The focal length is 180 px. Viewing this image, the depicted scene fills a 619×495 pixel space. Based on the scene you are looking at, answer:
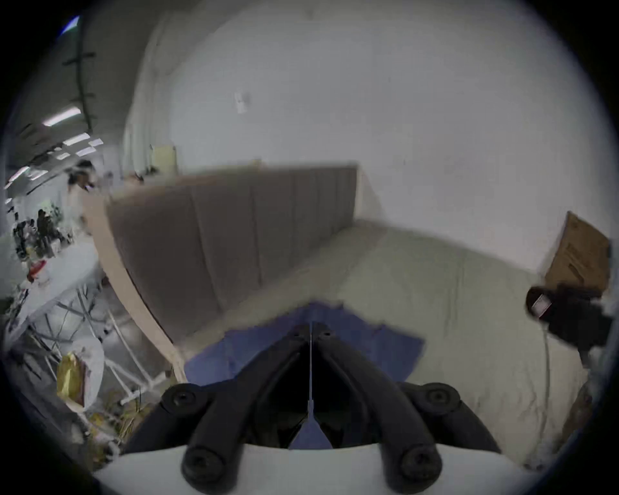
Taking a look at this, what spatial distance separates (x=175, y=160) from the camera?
98.28 inches

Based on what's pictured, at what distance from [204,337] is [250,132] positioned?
5.289 feet

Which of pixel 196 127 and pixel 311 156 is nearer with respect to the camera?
pixel 311 156

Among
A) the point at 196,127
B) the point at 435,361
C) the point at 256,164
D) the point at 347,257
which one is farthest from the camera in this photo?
the point at 196,127

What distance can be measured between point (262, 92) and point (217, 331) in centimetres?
165.4

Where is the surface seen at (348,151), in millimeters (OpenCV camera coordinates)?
(242, -609, 1034)

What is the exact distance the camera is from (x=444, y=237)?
903 mm

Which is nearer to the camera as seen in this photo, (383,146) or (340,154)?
(383,146)

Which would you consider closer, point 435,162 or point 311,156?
point 435,162

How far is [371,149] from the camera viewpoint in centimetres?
95.4

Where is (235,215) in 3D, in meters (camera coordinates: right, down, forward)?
(-0.178, -0.079, 0.409)

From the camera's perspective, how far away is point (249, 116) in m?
1.276

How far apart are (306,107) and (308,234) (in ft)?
3.198

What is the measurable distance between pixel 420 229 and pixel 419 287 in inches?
23.90

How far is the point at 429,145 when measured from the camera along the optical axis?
29.89 inches

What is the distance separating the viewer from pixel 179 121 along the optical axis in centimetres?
196.0

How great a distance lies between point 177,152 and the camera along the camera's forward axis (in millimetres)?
2285

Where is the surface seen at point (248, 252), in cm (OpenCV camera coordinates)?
(-16.4, 1.2, 47.5)

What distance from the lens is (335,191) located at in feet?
2.632

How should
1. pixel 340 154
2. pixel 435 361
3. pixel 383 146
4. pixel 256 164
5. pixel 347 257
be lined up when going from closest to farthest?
pixel 435 361 → pixel 347 257 → pixel 383 146 → pixel 340 154 → pixel 256 164

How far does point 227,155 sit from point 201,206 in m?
1.696

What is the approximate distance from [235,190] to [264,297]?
30.0cm

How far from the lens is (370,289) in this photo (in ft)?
1.731
